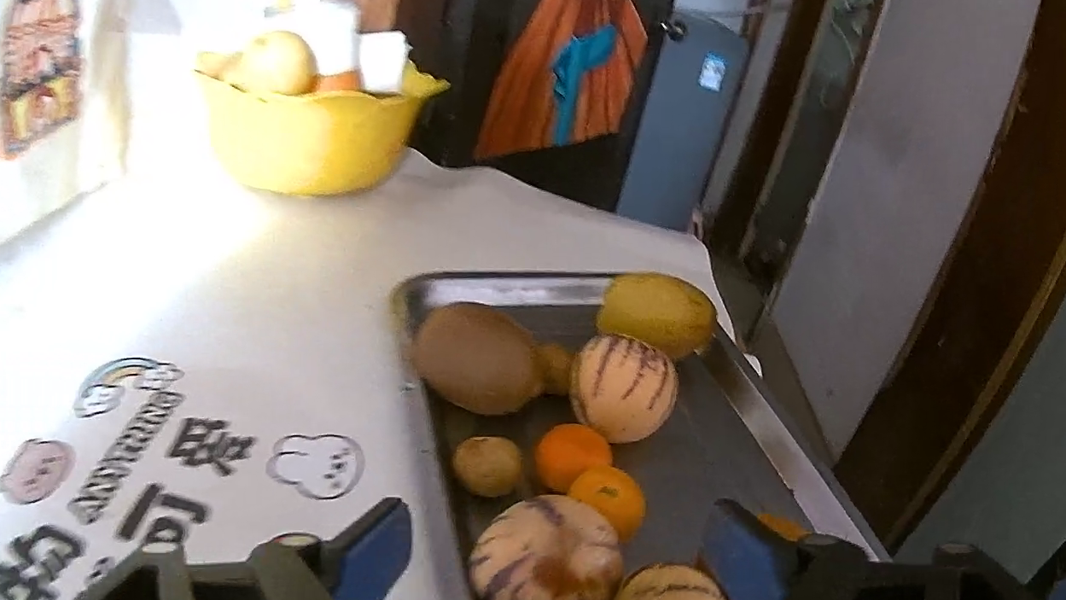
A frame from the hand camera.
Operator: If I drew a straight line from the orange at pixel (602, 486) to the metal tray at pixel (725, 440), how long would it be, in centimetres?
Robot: 11.1cm
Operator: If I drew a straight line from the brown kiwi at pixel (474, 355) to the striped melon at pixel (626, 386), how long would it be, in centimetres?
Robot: 7.1cm
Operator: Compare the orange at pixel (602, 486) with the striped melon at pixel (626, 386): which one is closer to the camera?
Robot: the orange
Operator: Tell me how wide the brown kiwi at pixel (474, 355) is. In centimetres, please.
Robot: 6.6cm
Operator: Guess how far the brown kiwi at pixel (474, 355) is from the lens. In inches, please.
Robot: 11.5in
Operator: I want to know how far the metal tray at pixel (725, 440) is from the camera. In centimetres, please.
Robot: 33.2cm
